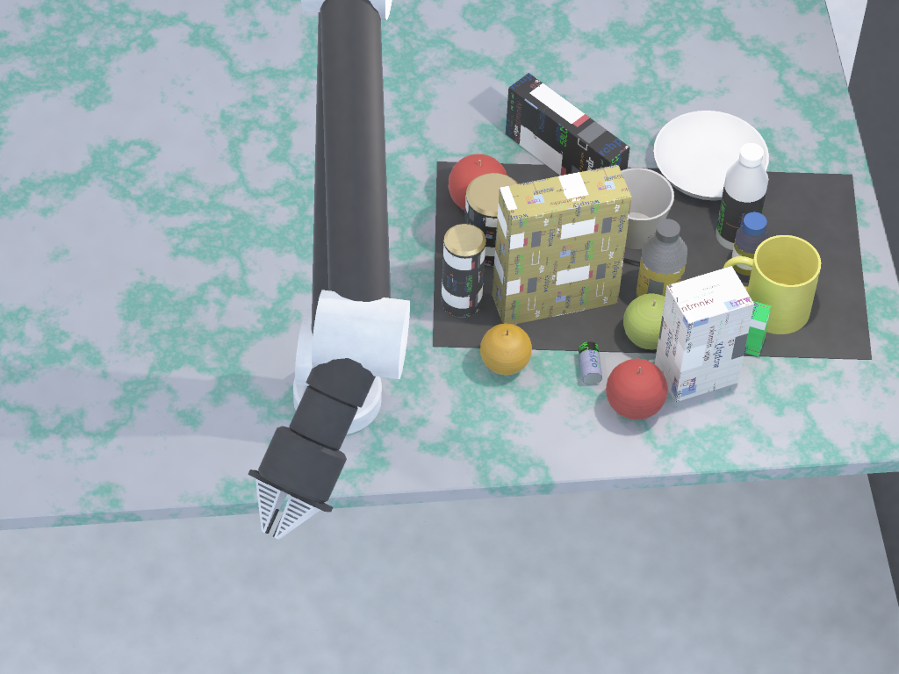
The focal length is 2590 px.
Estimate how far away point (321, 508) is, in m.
2.715
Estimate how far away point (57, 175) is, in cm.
350.5
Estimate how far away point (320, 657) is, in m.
4.001
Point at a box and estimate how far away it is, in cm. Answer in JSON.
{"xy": [559, 131], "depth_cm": 346.6}
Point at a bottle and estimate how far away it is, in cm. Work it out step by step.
Location: (662, 259)
Opposite edges: (641, 256), (685, 263)
Span in the image = sqrt((685 - 641)^2 + (263 - 256)^2) = 45 px
True span: about 5.7 cm
Depth = focal length * true span / span in the image = 2590 * 5.7 / 45 = 328.1 cm
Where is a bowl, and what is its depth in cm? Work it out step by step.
Location: (703, 151)
Opposite edges: (666, 179), (750, 125)
Span in the image = sqrt((750 - 666)^2 + (179 - 125)^2) = 100 px
True span: about 14.3 cm
Depth = focal length * true span / span in the image = 2590 * 14.3 / 100 = 370.4 cm
